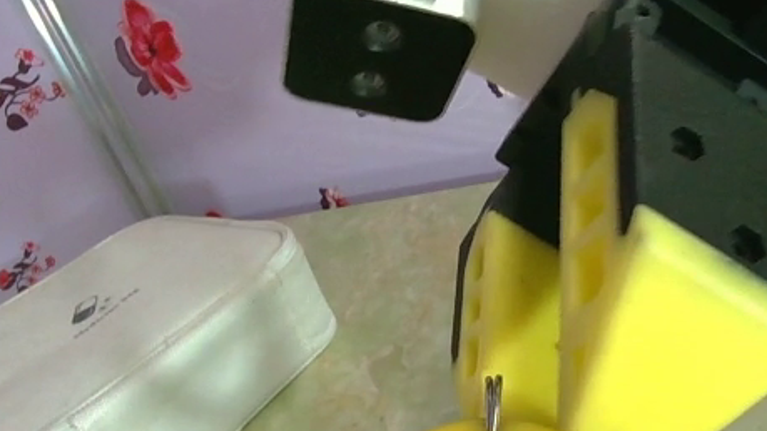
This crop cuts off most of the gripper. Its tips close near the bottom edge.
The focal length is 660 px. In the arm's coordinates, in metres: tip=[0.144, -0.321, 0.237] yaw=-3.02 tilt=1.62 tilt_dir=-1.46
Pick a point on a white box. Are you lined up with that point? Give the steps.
White box: at (99, 388)
Going straight down, the gripper lands: below the image
Error right in the image ≈ -0.275 m
Error up in the image ≈ 0.217 m
Image right, in the arm's axes = (cos(yaw), sin(yaw)) = (cos(-3.02), sin(-3.02)) = (-0.993, -0.121)
Image up, in the arm's axes = (-sin(yaw), cos(yaw)) = (0.121, -0.993)
Move = error right × image right + error up × image up = -0.275 × (-0.993, -0.121) + 0.217 × (0.121, -0.993) = (0.299, -0.182) m
New position = tip + move = (0.144, -0.321) + (0.299, -0.182) = (0.443, -0.503) m
Length of the move = √(0.299² + (-0.182)²) = 0.350 m
Lined up (within 0.02 m)? 0.350 ≥ 0.02, so no
